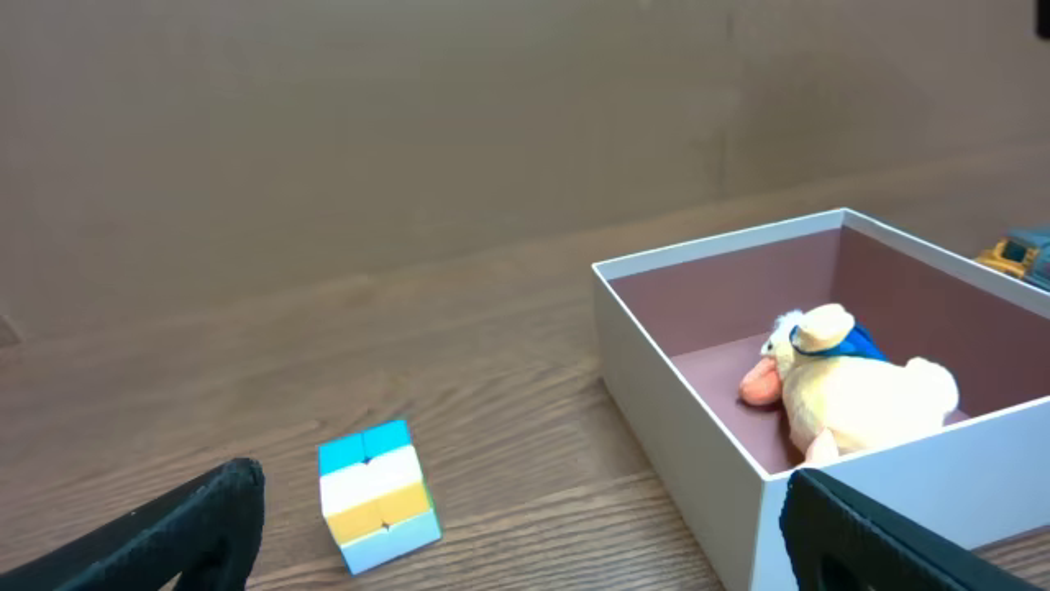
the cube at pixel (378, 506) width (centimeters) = 4.9
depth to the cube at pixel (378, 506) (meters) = 0.260
